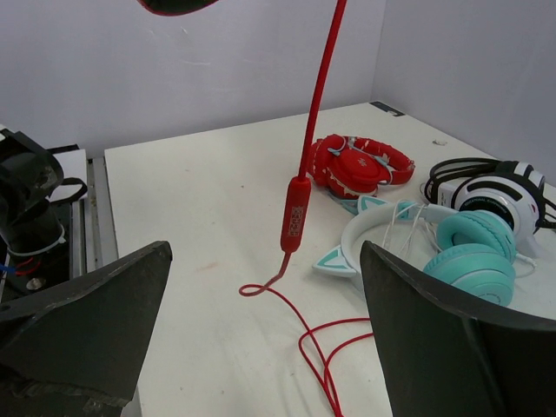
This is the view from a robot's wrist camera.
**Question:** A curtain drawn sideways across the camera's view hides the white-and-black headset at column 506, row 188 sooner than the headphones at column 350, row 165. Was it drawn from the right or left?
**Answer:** right

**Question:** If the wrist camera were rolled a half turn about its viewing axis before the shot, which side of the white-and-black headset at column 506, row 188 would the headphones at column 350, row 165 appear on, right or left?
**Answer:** right

